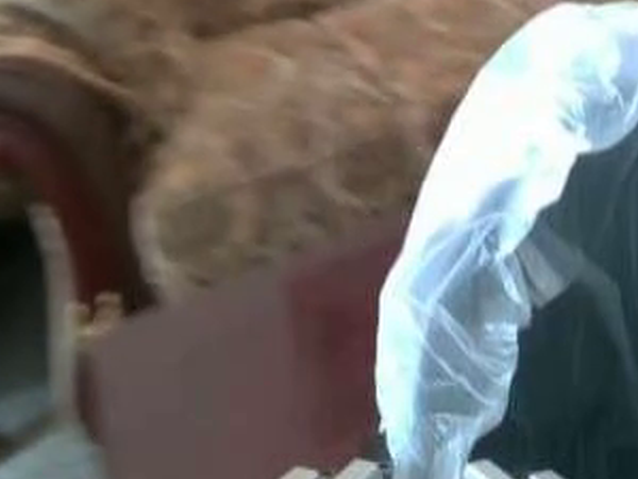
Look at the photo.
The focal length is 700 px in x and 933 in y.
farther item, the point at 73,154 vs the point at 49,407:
The point at 49,407
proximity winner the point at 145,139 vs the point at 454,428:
The point at 454,428
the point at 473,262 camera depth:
21 centimetres
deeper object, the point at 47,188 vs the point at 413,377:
The point at 47,188
